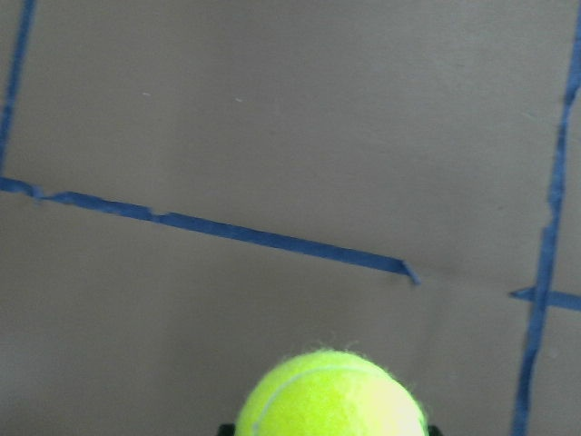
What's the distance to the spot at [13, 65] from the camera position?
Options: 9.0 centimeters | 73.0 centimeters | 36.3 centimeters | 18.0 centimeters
36.3 centimeters
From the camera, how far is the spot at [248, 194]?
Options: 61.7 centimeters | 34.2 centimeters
34.2 centimeters
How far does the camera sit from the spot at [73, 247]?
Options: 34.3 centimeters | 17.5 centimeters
34.3 centimeters
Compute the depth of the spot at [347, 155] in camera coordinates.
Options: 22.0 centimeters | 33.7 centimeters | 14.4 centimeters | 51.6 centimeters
33.7 centimeters
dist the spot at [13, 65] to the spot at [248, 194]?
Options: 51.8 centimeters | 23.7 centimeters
23.7 centimeters
